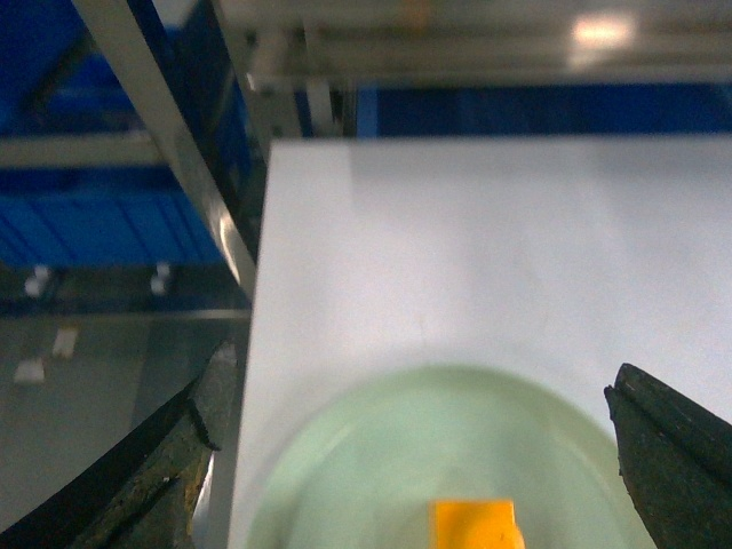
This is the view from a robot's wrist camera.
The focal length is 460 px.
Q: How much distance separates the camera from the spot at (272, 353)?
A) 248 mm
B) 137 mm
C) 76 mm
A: A
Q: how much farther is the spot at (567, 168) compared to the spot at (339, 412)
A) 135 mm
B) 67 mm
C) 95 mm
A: C
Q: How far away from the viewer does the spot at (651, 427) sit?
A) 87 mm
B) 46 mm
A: A
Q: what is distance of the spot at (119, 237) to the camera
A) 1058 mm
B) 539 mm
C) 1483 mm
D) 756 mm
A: D
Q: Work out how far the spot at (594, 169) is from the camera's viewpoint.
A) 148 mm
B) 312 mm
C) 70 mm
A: B
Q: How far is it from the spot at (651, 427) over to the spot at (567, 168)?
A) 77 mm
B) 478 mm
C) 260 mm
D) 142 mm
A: C
